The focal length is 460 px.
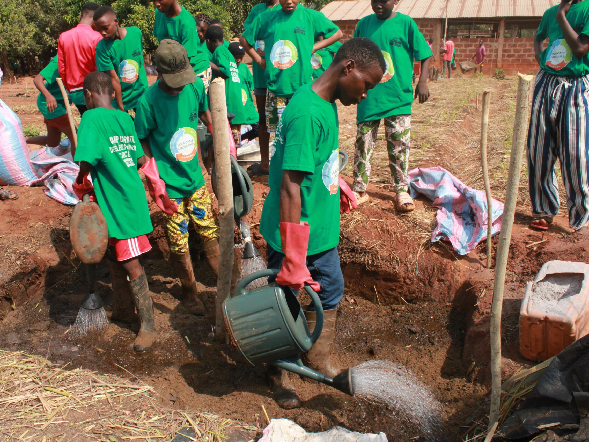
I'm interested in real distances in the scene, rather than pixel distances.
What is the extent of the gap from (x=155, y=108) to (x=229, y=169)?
0.98 meters

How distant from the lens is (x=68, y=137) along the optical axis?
212 inches

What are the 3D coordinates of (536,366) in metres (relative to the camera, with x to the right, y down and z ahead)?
(1.23, 0.74, 2.35)

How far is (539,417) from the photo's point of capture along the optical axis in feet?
6.19

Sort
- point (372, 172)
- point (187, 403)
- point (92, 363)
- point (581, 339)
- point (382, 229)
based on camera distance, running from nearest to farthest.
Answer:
point (581, 339), point (187, 403), point (92, 363), point (382, 229), point (372, 172)

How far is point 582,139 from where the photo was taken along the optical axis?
11.5ft

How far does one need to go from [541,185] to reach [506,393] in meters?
2.10

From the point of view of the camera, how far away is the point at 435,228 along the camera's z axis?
388 centimetres

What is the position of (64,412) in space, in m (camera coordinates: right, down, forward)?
(-1.19, 0.99, 2.37)

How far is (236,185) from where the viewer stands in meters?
3.02

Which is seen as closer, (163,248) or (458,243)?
(458,243)

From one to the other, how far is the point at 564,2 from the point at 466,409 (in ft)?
9.84

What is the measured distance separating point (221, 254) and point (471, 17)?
1870 centimetres

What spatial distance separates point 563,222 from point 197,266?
332cm

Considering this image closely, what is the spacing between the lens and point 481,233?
145 inches

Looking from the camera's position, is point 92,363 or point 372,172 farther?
point 372,172

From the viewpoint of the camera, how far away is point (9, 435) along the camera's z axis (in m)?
2.19

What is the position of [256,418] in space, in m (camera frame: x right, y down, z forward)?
(-0.21, 1.09, 2.54)

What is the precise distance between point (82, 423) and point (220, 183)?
143 centimetres

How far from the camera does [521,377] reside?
7.64ft

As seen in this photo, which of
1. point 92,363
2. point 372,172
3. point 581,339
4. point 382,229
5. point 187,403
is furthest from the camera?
point 372,172

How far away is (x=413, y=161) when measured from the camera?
559 cm

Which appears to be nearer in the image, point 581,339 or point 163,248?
point 581,339
